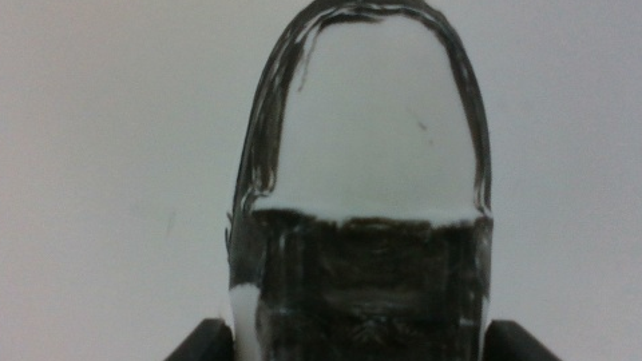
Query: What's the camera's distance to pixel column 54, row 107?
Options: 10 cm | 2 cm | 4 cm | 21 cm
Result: 21 cm
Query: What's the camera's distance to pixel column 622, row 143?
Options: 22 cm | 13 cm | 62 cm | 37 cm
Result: 22 cm
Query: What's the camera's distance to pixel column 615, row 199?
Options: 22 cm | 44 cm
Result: 22 cm
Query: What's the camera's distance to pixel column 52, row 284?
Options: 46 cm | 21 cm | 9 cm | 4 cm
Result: 21 cm
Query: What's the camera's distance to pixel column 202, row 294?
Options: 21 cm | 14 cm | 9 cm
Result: 21 cm
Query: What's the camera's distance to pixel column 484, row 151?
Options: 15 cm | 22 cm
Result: 22 cm
